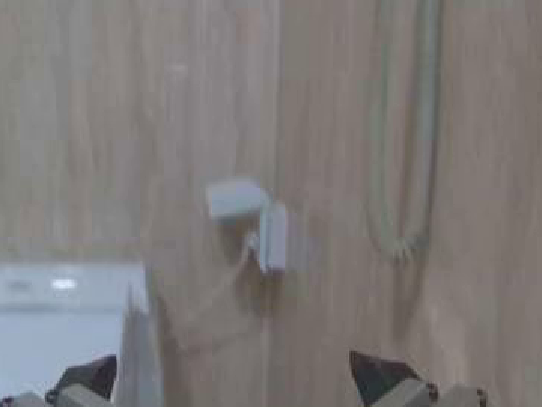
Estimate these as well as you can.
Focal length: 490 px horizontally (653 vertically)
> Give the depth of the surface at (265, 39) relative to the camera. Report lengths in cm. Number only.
104.1
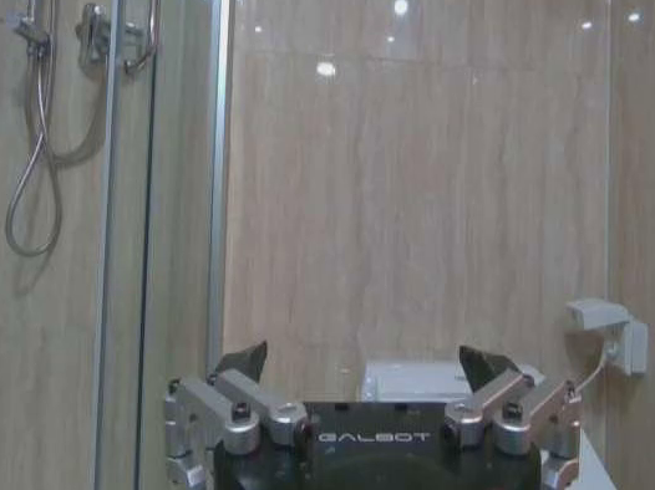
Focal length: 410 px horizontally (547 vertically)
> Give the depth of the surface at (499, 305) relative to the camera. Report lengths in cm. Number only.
107.3
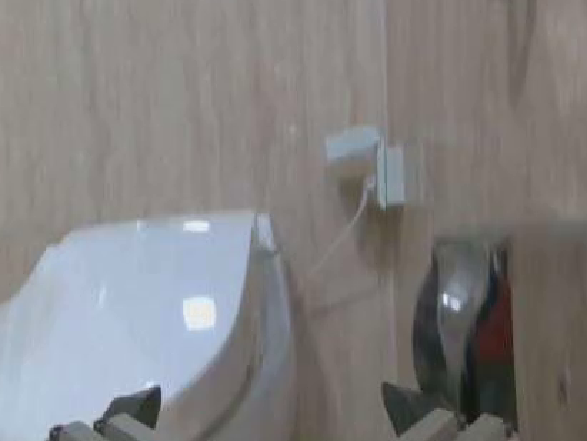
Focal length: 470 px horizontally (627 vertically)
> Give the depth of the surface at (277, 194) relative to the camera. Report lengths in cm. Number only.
108.8
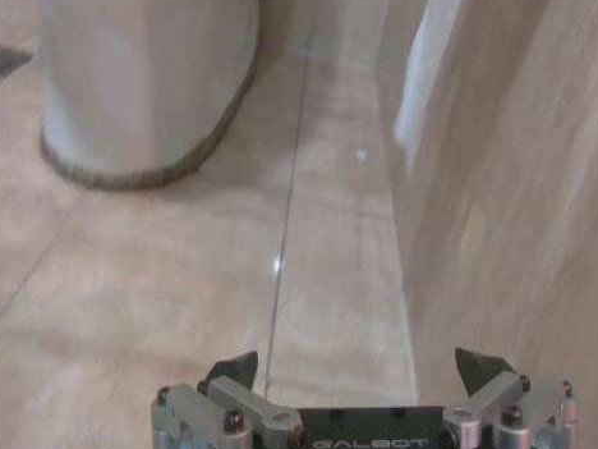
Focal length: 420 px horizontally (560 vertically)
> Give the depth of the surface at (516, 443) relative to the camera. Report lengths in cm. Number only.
12.7
